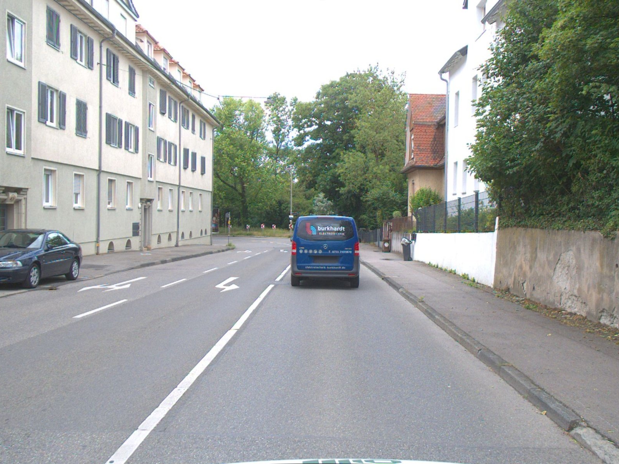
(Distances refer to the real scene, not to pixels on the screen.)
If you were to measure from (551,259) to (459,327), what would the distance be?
12.2 feet

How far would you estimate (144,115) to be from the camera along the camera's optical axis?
35815 mm

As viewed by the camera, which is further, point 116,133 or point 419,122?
point 419,122

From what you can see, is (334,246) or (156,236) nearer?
(334,246)

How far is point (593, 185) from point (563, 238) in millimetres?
1460

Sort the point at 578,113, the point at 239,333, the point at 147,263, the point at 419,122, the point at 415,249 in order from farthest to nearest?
the point at 419,122 → the point at 415,249 → the point at 147,263 → the point at 578,113 → the point at 239,333

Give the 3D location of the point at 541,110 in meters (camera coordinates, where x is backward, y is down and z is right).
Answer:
(-11.28, -2.10, 4.22)

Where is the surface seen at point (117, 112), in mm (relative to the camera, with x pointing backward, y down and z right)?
(-31305, -5700, -9583)

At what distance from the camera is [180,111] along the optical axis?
45038mm

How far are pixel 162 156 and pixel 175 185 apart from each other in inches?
140

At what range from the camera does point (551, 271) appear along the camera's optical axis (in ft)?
40.6

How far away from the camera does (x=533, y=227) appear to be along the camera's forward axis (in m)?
13.5

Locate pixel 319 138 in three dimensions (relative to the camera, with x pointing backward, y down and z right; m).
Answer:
(-62.91, -8.98, 1.01)

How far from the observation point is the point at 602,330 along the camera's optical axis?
9.37 meters

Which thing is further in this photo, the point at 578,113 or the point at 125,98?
the point at 125,98

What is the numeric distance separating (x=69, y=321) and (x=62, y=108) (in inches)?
651

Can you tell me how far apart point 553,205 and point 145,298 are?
29.4 feet

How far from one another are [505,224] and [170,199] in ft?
104

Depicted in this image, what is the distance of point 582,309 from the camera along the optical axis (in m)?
10.9

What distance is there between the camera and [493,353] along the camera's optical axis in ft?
25.4

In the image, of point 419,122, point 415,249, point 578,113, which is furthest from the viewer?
point 419,122

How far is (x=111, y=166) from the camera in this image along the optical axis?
100ft

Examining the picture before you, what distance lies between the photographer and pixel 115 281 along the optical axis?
1918 cm
